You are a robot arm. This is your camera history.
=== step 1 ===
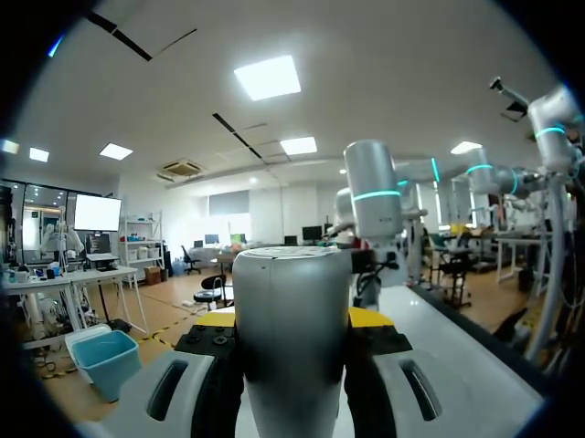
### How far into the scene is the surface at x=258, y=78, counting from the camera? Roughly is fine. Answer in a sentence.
The depth of the surface at x=258, y=78 is 152 centimetres.

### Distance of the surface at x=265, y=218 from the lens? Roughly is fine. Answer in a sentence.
The surface at x=265, y=218 sits 519 centimetres from the camera.

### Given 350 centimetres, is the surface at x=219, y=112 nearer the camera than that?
yes

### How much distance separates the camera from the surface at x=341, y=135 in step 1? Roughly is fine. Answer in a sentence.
Along the camera's viewing axis, the surface at x=341, y=135 in step 1 is 307 centimetres out.

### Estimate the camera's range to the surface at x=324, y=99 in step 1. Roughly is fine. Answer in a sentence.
From the lens, the surface at x=324, y=99 in step 1 is about 204 centimetres away.

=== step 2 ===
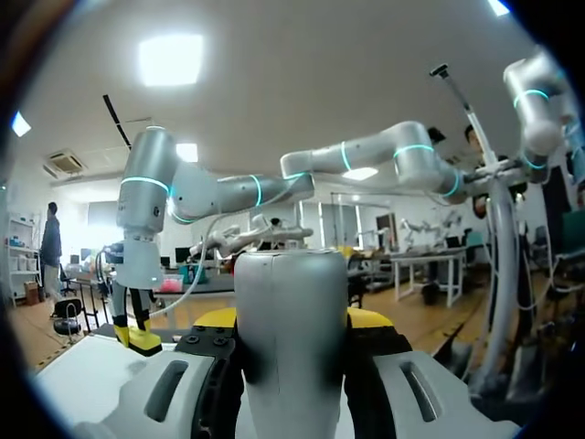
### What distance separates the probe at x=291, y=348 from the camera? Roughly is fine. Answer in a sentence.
In camera coordinates, the probe at x=291, y=348 has a depth of 7 centimetres.

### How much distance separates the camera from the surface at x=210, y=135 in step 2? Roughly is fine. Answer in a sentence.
The distance from the camera to the surface at x=210, y=135 in step 2 comes out to 238 centimetres.

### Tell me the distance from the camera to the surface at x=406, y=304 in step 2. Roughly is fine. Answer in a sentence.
The surface at x=406, y=304 in step 2 appears at a camera distance of 251 centimetres.

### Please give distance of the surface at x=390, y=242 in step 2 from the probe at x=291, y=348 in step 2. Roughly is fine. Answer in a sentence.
The probe at x=291, y=348 in step 2 lies at a distance from the surface at x=390, y=242 in step 2 of about 562 centimetres.

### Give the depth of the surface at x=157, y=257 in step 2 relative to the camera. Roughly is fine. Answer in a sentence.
Measured from the camera, the surface at x=157, y=257 in step 2 is 26 centimetres away.

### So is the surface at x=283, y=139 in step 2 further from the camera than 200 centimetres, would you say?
yes

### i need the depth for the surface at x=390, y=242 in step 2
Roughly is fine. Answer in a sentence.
Along the camera's viewing axis, the surface at x=390, y=242 in step 2 is 501 centimetres out.

